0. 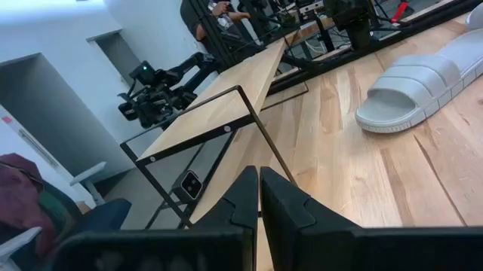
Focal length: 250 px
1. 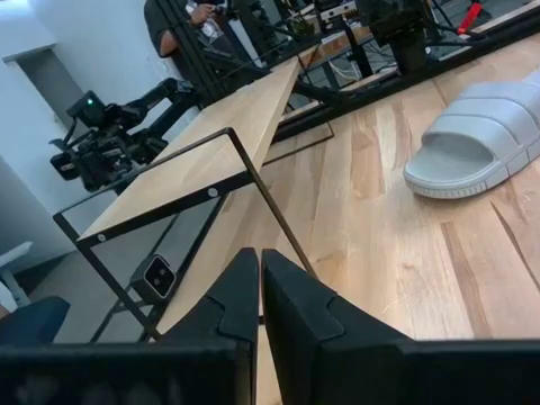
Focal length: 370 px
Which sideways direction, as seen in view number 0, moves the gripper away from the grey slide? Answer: left
